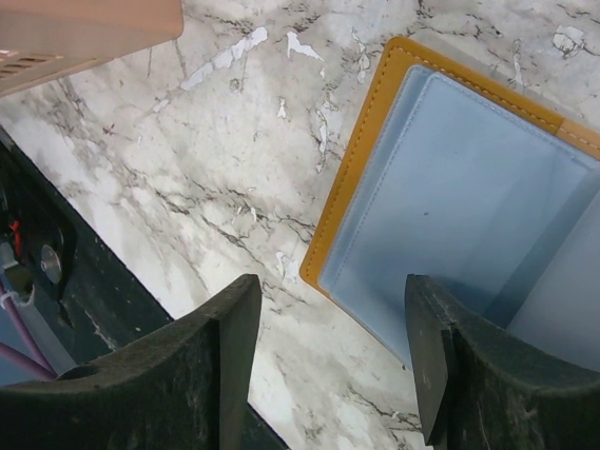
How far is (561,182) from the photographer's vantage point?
11.7 cm

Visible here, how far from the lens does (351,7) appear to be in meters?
0.16

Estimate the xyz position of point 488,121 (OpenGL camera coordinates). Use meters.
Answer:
(0.055, 0.030, -0.127)

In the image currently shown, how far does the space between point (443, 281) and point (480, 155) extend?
4.3 cm

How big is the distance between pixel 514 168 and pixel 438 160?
0.02 m

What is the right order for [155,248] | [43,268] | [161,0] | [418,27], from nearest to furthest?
[418,27], [161,0], [155,248], [43,268]

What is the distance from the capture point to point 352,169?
0.17 metres

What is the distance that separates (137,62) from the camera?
0.830 ft

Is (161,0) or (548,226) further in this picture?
(161,0)

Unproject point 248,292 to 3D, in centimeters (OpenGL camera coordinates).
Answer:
(-1.4, -1.9, -12.9)

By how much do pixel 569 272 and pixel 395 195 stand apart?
5.9 cm

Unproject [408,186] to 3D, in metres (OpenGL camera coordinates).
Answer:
(0.036, 0.013, -0.149)

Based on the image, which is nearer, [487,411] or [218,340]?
[487,411]

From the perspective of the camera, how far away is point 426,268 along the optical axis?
150mm

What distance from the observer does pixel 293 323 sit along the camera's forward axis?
0.696ft

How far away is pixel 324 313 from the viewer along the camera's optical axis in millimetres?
198

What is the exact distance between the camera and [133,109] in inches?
10.40

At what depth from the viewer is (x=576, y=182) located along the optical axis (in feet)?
0.38

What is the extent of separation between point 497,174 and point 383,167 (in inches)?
1.56

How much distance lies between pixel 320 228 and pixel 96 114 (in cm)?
18.4

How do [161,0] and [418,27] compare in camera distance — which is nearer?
[418,27]

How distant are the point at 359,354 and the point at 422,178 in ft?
0.27

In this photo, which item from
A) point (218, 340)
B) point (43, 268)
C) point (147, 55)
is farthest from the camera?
point (43, 268)
